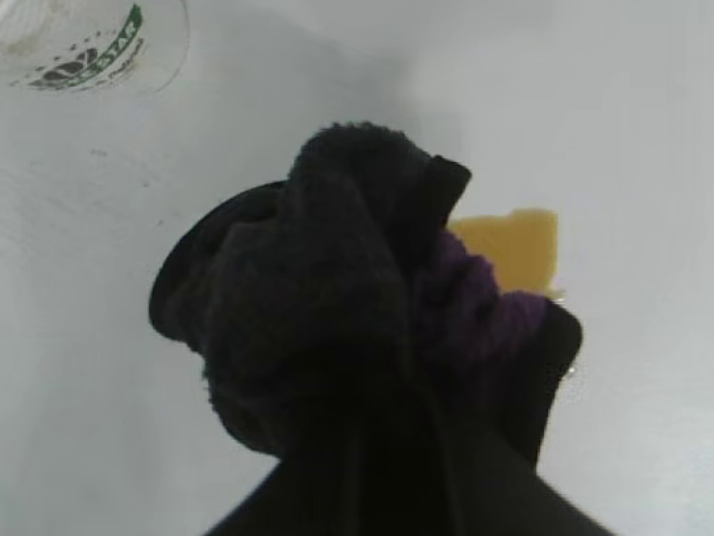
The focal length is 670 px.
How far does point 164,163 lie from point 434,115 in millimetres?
117

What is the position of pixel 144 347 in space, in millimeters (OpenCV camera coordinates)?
(-91, 34, 296)

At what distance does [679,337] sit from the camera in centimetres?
25.9

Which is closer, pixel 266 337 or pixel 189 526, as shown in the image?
pixel 266 337

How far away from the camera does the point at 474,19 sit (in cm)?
26.7

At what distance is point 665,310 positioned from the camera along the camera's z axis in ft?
0.851

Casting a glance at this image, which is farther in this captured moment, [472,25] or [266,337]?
[472,25]

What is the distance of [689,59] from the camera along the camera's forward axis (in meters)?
0.254

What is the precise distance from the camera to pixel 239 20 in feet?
0.931

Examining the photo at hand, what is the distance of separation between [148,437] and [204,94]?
0.149m

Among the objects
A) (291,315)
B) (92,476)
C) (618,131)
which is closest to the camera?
(291,315)

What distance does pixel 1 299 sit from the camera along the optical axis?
306 millimetres

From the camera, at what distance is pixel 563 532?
0.068 m

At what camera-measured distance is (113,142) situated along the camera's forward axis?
295mm

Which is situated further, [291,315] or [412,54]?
[412,54]

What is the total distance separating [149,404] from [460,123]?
0.178 meters

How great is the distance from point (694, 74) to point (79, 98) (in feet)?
0.829

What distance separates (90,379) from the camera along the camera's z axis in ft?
0.988

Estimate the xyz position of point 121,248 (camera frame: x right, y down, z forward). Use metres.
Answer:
(-0.101, -0.009, 0.296)

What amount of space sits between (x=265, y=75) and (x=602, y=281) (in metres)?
0.161

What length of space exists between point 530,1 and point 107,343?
8.92 inches

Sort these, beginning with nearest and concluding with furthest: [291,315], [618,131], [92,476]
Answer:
[291,315]
[618,131]
[92,476]

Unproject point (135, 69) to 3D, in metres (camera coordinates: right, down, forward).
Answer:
(-0.081, -0.073, 0.250)
